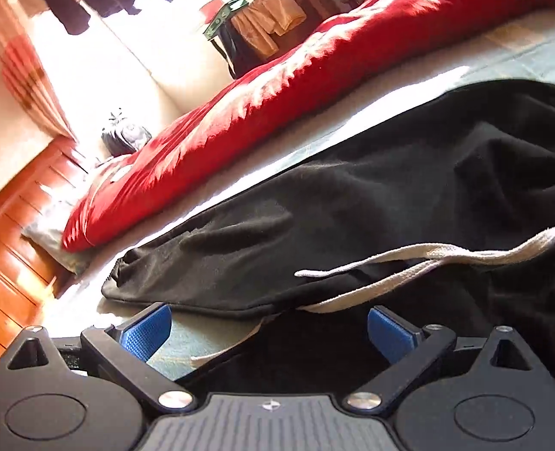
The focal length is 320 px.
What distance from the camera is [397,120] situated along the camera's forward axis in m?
0.311

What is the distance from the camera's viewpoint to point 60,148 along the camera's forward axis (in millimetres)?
1453

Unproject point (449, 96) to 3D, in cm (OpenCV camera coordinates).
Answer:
(16.6, -12.5, 25.8)

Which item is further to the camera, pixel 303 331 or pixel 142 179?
pixel 142 179

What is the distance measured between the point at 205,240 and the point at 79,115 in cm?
178.8

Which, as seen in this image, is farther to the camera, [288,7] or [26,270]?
[288,7]

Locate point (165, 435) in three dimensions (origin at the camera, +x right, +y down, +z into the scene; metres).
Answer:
(-0.019, 0.036, 0.044)

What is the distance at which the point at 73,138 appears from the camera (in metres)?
1.527

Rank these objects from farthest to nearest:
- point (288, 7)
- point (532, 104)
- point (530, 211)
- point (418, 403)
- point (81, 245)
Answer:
1. point (288, 7)
2. point (81, 245)
3. point (532, 104)
4. point (530, 211)
5. point (418, 403)

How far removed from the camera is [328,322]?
202mm

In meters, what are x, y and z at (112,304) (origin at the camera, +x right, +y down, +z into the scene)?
(-0.333, 0.158, 0.572)

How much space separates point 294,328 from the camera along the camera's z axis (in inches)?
8.61

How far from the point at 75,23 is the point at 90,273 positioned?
128.9cm

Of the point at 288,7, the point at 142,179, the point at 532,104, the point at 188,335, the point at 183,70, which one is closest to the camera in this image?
the point at 532,104

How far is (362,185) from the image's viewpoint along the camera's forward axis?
0.291m

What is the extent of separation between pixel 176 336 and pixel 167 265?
20.2 cm

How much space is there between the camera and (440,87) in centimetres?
36.4

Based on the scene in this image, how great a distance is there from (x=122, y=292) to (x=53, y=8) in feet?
5.336

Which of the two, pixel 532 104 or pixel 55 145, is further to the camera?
pixel 55 145

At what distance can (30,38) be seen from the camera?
120.5 centimetres

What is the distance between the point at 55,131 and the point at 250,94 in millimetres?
1487

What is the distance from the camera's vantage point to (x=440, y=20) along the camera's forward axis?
0.409 meters

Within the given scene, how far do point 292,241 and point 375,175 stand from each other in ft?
0.351
